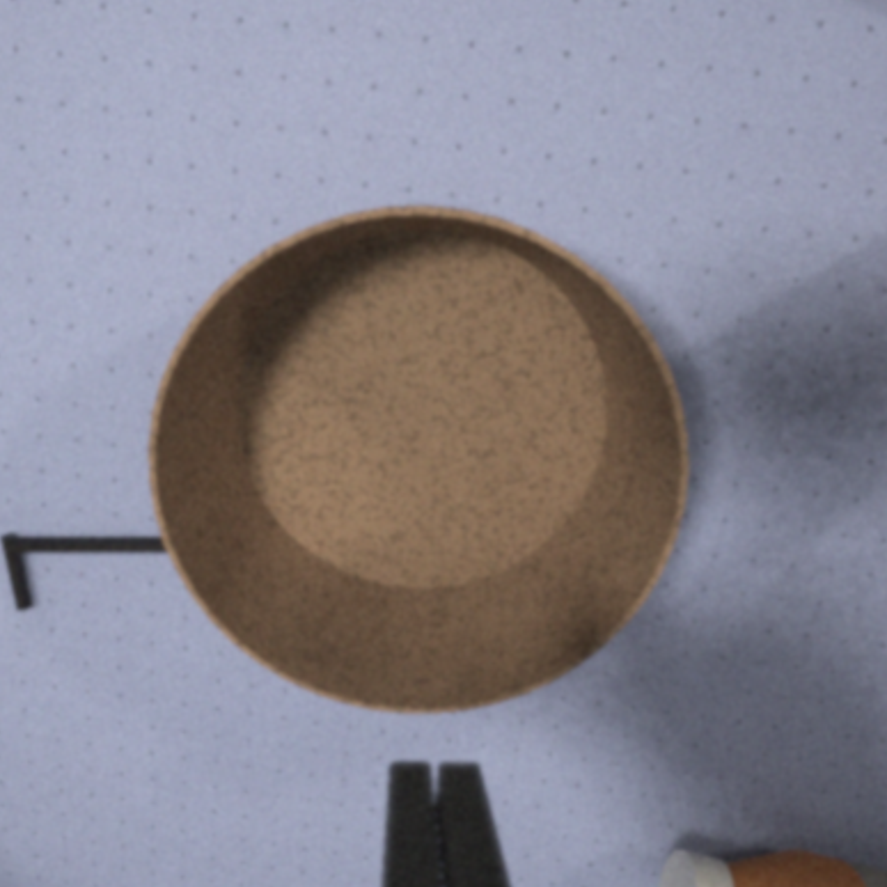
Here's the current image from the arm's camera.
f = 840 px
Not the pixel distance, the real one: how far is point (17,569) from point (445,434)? 15.3 cm
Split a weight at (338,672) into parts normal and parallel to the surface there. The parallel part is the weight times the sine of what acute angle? 87°
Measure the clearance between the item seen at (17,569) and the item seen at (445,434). 2.2 cm
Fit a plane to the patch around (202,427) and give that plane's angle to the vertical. 8°
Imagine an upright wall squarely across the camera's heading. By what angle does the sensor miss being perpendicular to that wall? 18°
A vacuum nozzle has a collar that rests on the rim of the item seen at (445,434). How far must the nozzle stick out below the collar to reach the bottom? 5.7 cm
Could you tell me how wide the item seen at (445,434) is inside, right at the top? 12.7 cm
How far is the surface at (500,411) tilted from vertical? 90°
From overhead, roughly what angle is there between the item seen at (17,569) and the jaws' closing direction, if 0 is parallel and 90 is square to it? 3°
